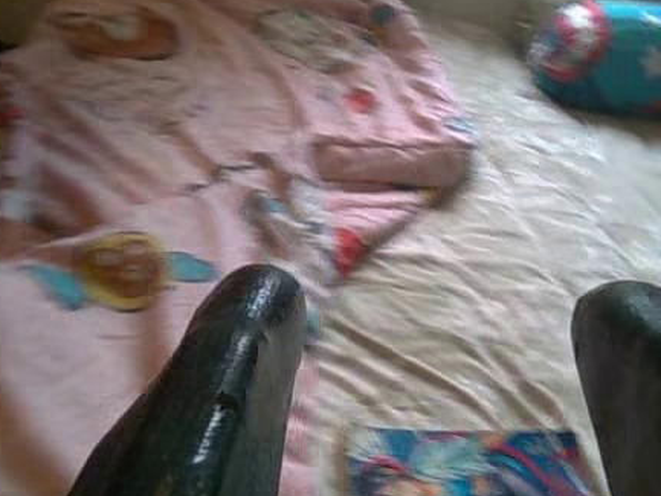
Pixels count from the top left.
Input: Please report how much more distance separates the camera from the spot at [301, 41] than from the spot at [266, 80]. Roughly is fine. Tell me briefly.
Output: Roughly 151 mm.
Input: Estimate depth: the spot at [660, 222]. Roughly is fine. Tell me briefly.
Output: About 937 mm from the camera.
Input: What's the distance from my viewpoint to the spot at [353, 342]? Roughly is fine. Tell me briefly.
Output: About 564 mm from the camera.
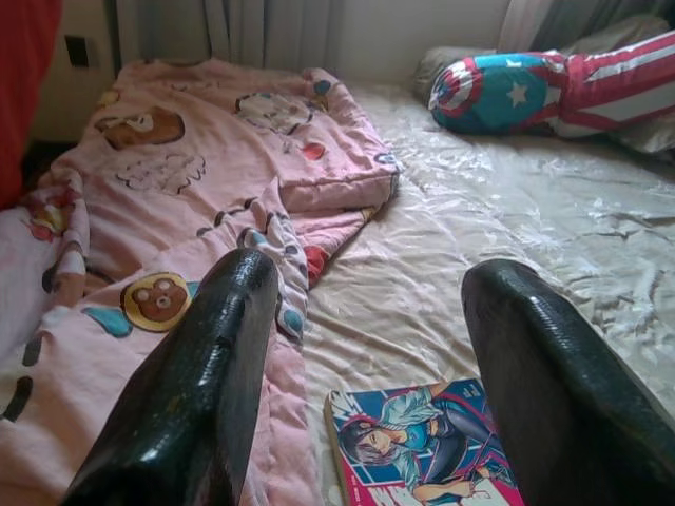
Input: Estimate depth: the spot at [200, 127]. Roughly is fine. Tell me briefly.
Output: About 905 mm from the camera.
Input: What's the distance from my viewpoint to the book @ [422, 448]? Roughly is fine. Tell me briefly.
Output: About 420 mm from the camera.
